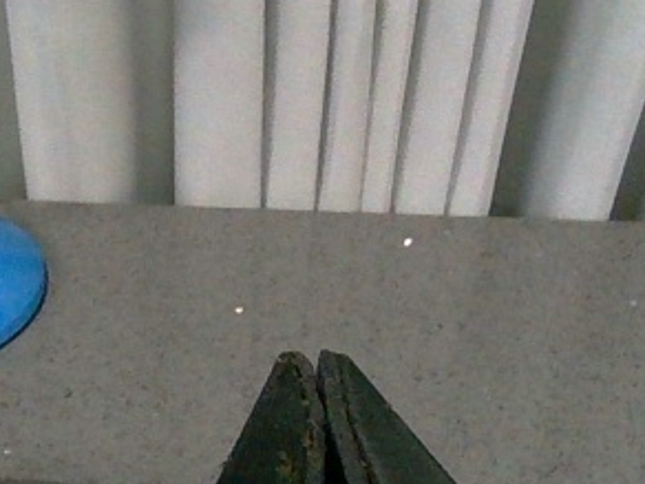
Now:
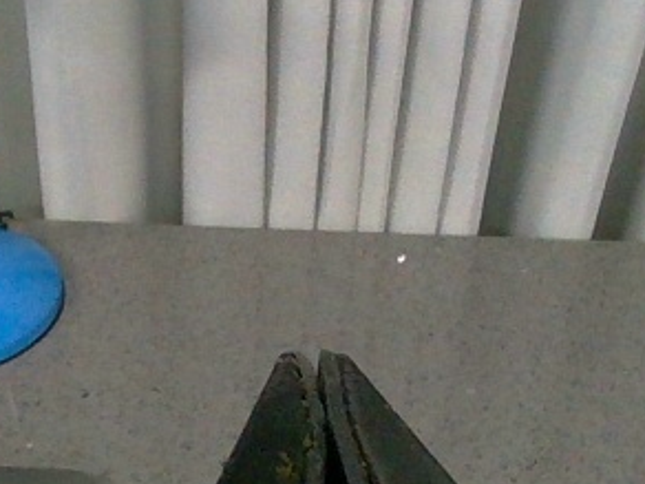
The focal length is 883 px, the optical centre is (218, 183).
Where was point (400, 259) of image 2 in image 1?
[407, 242]
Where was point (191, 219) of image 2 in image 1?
[183, 200]
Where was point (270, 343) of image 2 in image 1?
[268, 335]
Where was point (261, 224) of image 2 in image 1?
[259, 204]
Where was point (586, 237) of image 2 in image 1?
[604, 218]
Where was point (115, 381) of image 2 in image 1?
[102, 378]
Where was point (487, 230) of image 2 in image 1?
[498, 211]
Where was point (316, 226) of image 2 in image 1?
[318, 207]
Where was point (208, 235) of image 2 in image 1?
[202, 216]
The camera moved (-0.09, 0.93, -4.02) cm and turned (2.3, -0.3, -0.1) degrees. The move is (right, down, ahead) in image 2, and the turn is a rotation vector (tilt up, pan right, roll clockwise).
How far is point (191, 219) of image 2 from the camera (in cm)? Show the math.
Match in image 1: (183, 200)
Lens distortion: small
With the camera's turn undone = (183, 200) rotated by (-2.3, 0.3, 0.1) degrees = (188, 235)
Shift in y = 235 - 219 = 16 px
Pixels from centre = 235 - 183 = 52 px
Depth = (focal length · move down - pixels from centre · move ahead) / shift = (883 · 0.93 - 52 · (-4.02)) / 16 = (821.19 - (-209.04)) / 16 = 1030.23 / 16 = 64.4 cm
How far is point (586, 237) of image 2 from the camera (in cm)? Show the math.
Match in image 1: (604, 218)
Lens distortion: small
With the camera's turn undone = (604, 218) rotated by (-2.3, 0.3, 0.1) degrees = (610, 254)
Shift in x = 610 - 586 = 24 px
Pixels from centre = 610 - 218 = 392 px
Depth = (focal length · move right - pixels from centre · move ahead) / shift = (883 · (-0.09) - 392 · (-4.02)) / 24 = (-79.47 - (-1575.84)) / 24 = 1496.37 / 24 = 62.3 cm
